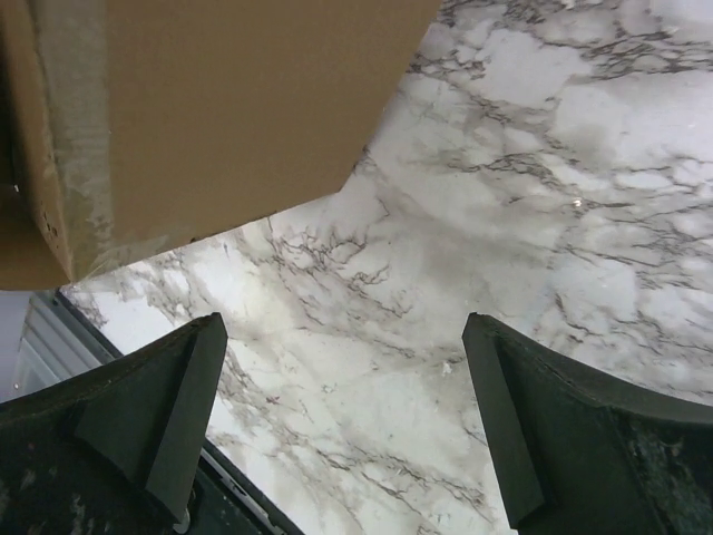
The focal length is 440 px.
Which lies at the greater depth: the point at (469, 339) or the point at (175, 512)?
the point at (469, 339)
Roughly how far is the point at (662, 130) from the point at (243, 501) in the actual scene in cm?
about 39.7 centimeters
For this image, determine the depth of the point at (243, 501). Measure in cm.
about 37.0 centimeters
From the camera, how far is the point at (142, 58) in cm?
about 12.6 centimeters
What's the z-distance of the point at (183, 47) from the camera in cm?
about 13.3 centimeters
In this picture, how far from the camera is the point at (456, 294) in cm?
about 27.3 centimeters
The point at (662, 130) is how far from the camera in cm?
about 21.7 centimeters
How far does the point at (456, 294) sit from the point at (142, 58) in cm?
about 20.7 centimeters
